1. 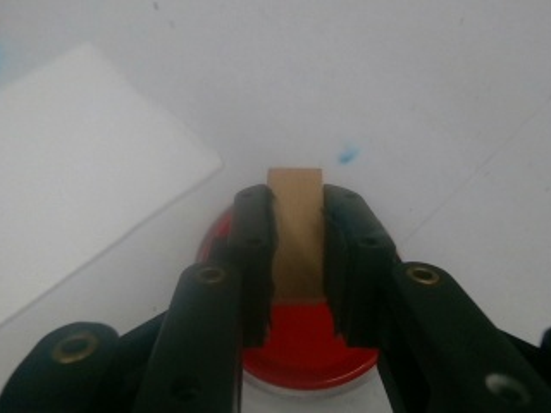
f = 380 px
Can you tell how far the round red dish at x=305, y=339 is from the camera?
12.9 cm
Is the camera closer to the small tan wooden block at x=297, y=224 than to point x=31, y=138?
yes
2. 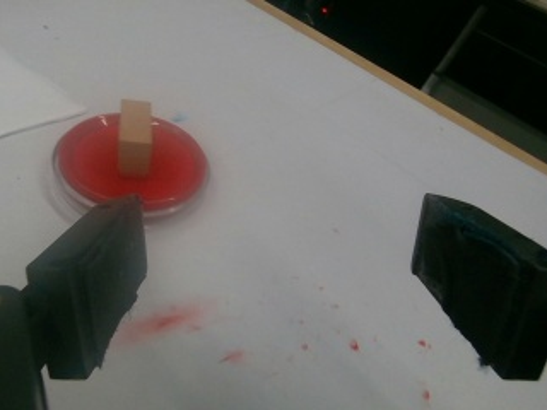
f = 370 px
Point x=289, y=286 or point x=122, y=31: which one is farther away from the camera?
point x=122, y=31
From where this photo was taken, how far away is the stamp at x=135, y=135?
17.0 cm
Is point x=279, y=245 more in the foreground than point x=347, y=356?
no
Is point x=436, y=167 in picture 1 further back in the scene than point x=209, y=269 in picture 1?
yes
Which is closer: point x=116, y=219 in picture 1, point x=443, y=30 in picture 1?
point x=116, y=219 in picture 1
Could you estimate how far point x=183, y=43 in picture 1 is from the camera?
20.4 cm
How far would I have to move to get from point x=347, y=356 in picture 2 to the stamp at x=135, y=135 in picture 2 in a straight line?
14.1 cm
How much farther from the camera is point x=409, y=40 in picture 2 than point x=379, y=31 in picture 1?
135.7 cm
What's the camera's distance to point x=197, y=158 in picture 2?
20.9 cm
